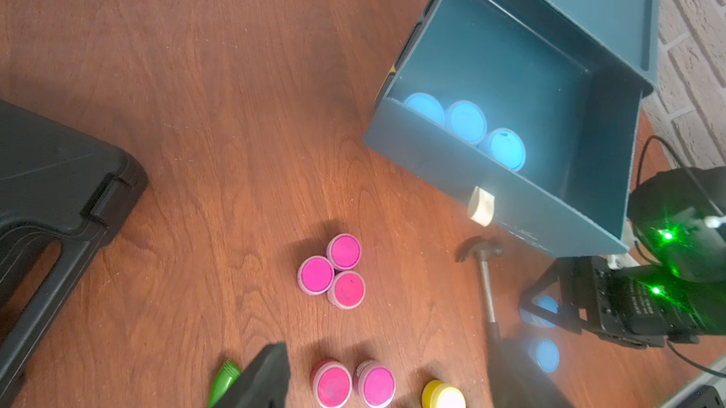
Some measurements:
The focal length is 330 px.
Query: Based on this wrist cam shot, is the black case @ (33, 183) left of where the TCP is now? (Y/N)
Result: Y
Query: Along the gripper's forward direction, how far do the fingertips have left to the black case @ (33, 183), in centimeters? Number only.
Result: 14.2
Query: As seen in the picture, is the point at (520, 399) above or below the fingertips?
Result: below
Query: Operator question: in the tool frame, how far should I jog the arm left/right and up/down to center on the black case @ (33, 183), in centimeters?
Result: left by 25.9, down by 2.8
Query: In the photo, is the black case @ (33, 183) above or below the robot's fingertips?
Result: above
